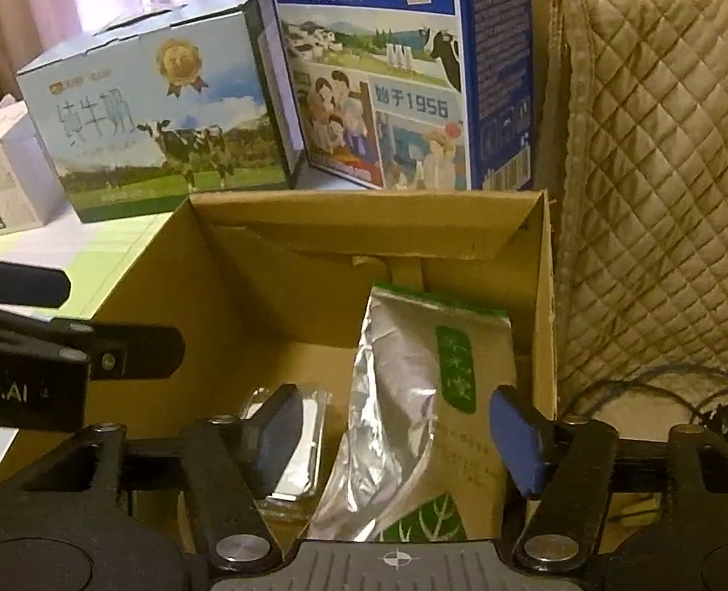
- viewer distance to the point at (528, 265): 279 millimeters.
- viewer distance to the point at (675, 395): 623 millimeters.
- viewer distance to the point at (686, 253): 499 millimeters.
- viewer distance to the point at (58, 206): 612 millimeters.
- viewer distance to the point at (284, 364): 370 millimeters.
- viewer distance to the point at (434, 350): 255 millimeters.
